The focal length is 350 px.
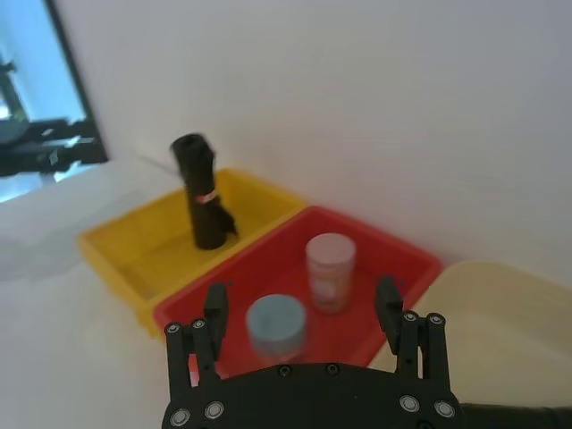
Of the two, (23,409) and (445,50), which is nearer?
(445,50)

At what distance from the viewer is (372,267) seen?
423 millimetres

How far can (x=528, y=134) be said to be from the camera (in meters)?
0.29

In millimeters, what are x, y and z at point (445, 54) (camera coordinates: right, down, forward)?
(137, -138, 302)

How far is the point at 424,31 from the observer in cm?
30.5

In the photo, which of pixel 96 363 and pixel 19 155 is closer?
pixel 19 155

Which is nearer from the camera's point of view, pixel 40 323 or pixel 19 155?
pixel 19 155

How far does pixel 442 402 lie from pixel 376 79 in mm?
321

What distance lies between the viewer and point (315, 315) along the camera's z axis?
0.39 meters

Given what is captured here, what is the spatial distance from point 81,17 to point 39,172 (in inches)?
23.61

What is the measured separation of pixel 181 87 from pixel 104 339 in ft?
1.30

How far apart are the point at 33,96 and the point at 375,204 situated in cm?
139.3

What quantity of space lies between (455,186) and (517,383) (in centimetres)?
19.3

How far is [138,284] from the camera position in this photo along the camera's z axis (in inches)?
17.62

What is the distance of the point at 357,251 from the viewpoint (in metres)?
0.43

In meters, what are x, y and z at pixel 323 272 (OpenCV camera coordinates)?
(0.037, 0.059, 0.356)

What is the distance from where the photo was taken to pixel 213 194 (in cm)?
45.6

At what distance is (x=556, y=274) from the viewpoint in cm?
32.6

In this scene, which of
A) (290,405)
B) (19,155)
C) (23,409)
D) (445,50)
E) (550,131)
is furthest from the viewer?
(23,409)

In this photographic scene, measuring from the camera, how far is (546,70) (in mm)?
261

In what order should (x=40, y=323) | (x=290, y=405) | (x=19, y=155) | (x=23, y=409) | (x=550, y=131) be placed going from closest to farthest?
(x=290, y=405) → (x=19, y=155) → (x=550, y=131) → (x=23, y=409) → (x=40, y=323)

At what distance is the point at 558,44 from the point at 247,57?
1.081ft

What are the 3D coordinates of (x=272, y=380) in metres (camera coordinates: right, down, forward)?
(-0.005, 0.053, 0.111)
